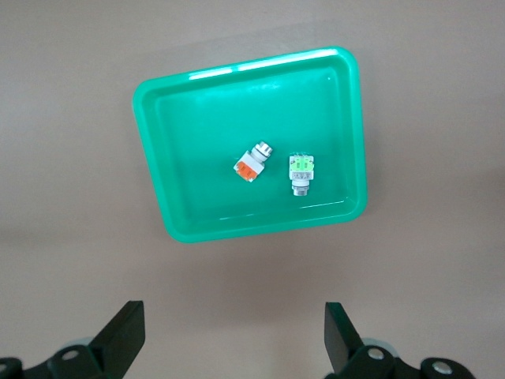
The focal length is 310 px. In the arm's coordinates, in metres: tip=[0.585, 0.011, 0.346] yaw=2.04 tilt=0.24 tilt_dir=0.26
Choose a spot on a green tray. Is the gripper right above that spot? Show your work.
Green tray: pixel (295, 102)
Where the gripper would land: (257, 167)
Offset right in the picture ≈ 0.059 m
Offset up in the picture ≈ 0.094 m
Picture right, in the arm's axes = (cos(yaw), sin(yaw)) = (cos(2.04), sin(2.04)) = (-0.452, 0.892)
Picture up, in the arm's axes = (-sin(yaw), cos(yaw)) = (-0.892, -0.452)
Move = offset right * picture right + offset up * picture up = 0.059 * (-0.452, 0.892) + 0.094 * (-0.892, -0.452) = (-0.111, 0.010) m
Goal = tip + move = (0.585, 0.011) + (-0.111, 0.010) = (0.474, 0.021) m
Distance to move = sqrt((-0.111)^2 + 0.010^2) = 0.111 m
Lined up (within 0.02 m)? 0.111 >= 0.02, so no
